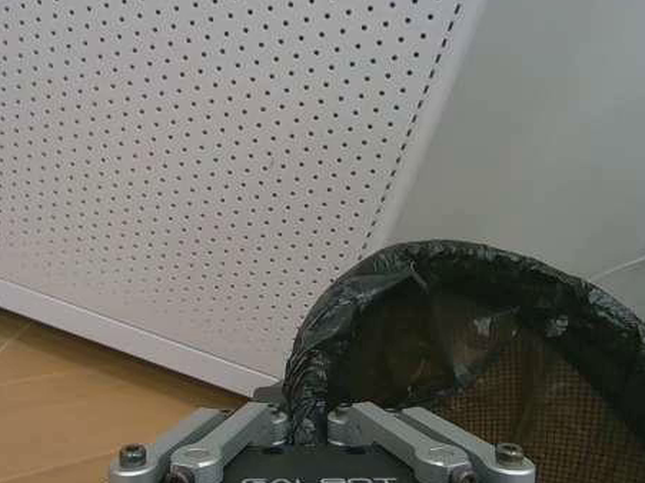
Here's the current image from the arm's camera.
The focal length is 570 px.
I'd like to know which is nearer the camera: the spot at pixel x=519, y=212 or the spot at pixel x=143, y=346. the spot at pixel x=143, y=346
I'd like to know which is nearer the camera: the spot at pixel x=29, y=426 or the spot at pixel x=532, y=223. the spot at pixel x=29, y=426
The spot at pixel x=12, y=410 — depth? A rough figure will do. ~62 cm
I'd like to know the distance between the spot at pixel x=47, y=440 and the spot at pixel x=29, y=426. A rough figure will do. ~3 cm
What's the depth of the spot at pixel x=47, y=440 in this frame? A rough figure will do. ~60 cm
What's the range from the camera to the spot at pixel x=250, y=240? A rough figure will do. ~60 cm
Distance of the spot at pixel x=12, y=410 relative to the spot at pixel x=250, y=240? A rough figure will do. ~35 cm
